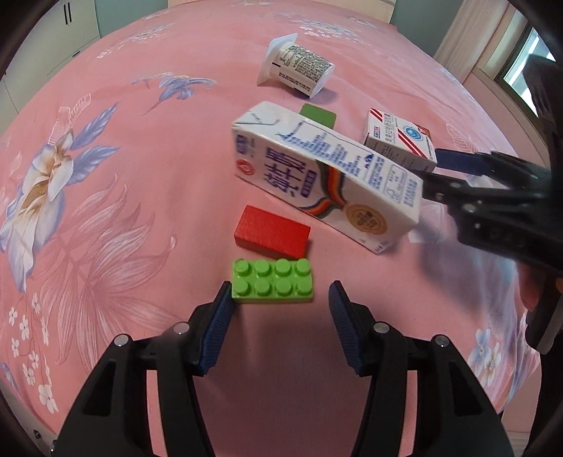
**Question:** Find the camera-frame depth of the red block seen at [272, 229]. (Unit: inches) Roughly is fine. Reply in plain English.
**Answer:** The red block seen at [272, 229] sits 5 in from the camera.

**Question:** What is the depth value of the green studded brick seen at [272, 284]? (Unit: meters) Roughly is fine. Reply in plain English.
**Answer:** Relative to the camera, the green studded brick seen at [272, 284] sits at a depth of 0.11 m.

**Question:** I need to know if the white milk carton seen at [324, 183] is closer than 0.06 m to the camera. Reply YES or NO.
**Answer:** NO

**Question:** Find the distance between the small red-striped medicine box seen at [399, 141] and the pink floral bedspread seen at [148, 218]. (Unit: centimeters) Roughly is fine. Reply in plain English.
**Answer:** The straight-line distance between the small red-striped medicine box seen at [399, 141] and the pink floral bedspread seen at [148, 218] is 18 cm.

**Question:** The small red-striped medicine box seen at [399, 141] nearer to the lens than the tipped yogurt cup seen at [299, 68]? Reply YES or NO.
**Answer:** YES

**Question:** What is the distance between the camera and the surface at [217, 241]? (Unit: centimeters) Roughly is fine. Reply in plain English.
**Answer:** The camera sees the surface at [217, 241] at a depth of 12 cm.

